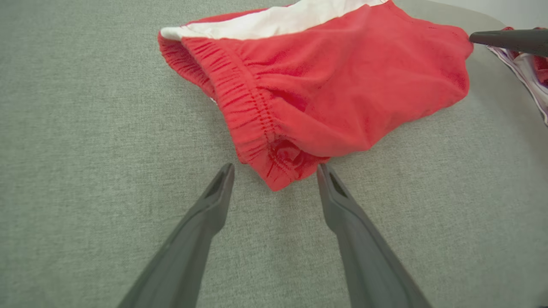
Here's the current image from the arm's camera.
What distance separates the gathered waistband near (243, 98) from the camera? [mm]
It's about 93 millimetres away.
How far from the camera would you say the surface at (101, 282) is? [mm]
Approximately 98 millimetres.
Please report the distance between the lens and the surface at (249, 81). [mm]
Estimated at 95 millimetres.
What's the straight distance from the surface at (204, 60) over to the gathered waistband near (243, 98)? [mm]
About 29 millimetres apart.
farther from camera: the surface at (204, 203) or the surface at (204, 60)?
The surface at (204, 60) lies farther out.
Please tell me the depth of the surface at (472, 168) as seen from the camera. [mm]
The surface at (472, 168) sits about 174 millimetres away.
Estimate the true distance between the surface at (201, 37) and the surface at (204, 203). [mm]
Straight line: 86 millimetres.
